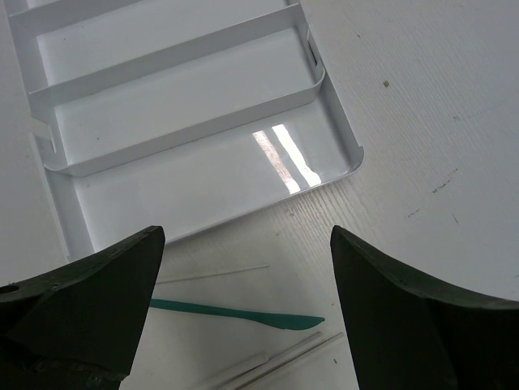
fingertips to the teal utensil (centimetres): 17.7
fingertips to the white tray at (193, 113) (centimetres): 20.1
